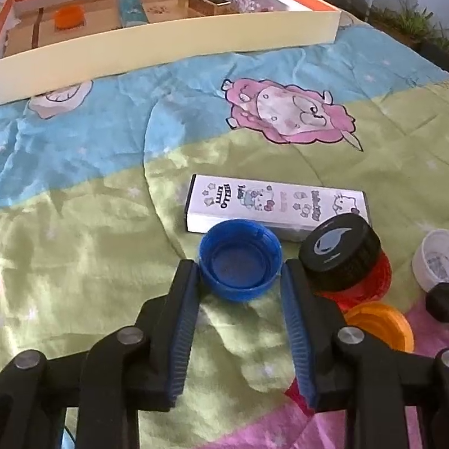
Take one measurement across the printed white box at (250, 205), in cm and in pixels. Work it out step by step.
Physical size ~ 7.9 cm
Edges: (185, 203), (369, 210)
Size in the image = sqrt((369 - 185)**2 + (210 - 203)**2) = 184 px
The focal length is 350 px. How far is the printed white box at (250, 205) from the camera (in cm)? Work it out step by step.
Depth = focal length * physical size / size in the image = 350 * 7.9 / 184 = 15.0 cm
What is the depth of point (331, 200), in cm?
14.6
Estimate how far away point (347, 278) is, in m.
0.111
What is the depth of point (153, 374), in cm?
6.9
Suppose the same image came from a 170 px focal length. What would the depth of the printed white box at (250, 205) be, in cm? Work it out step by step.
Depth = focal length * physical size / size in the image = 170 * 7.9 / 184 = 7.3 cm
